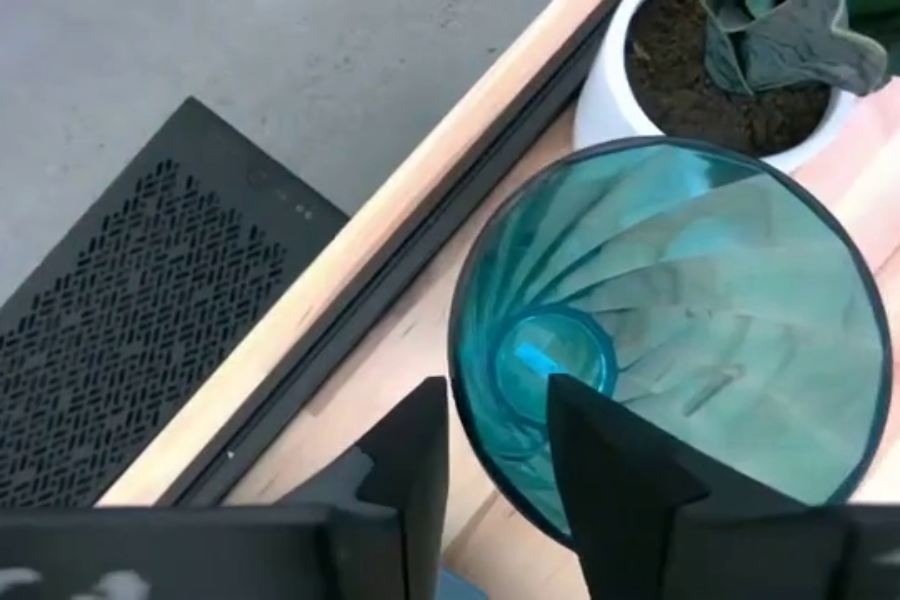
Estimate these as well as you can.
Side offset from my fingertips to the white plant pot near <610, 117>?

My estimate is 57 millimeters right.

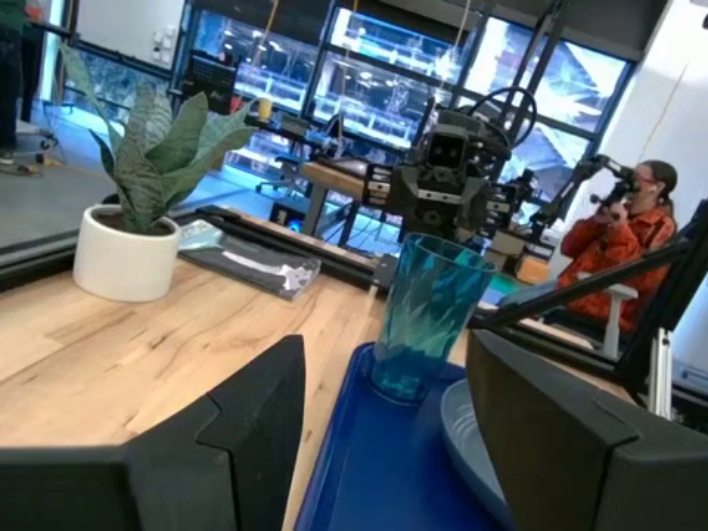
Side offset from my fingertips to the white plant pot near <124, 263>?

My estimate is 230 millimeters left.

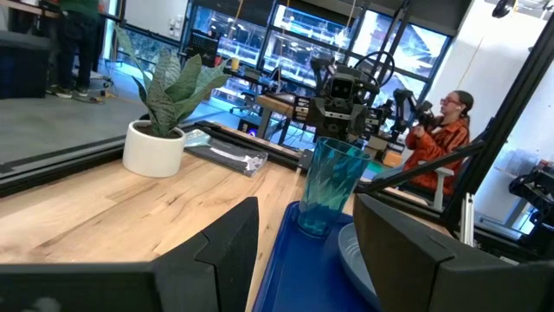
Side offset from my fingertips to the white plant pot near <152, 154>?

My estimate is 230 millimeters left.

